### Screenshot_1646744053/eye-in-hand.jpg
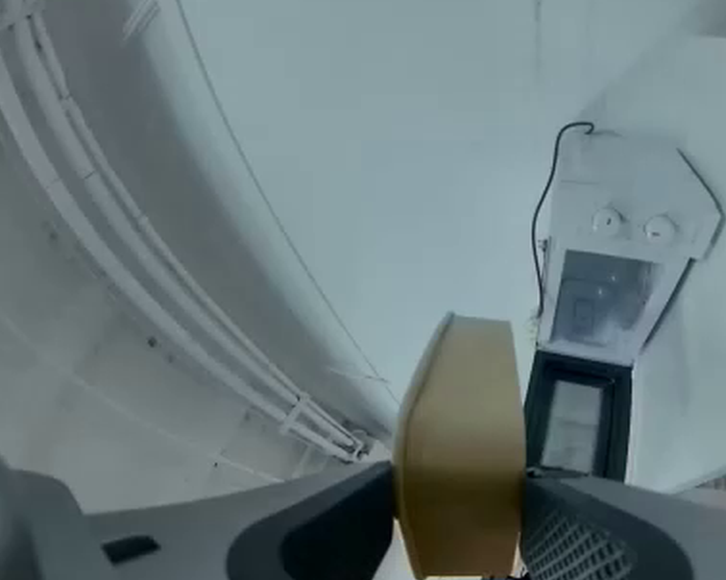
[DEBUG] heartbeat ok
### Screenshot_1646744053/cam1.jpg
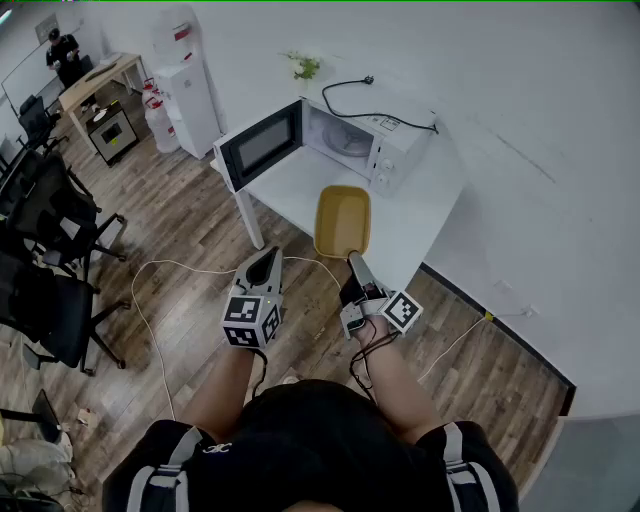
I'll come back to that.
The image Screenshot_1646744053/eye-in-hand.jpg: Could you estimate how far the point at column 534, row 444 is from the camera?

Close to 19.4 in.

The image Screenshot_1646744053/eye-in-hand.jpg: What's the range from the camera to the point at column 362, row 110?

32.6 in from the camera.

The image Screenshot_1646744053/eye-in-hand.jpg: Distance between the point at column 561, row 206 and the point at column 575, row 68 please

Estimated: 15.3 in.

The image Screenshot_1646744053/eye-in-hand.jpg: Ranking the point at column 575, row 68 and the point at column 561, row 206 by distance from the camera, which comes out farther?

The point at column 575, row 68, by depth.

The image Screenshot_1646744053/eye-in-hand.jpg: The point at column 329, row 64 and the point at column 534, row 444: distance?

Straight line: 44.7 in.

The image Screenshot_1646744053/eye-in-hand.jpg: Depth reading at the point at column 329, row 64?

Close to 30.4 in.

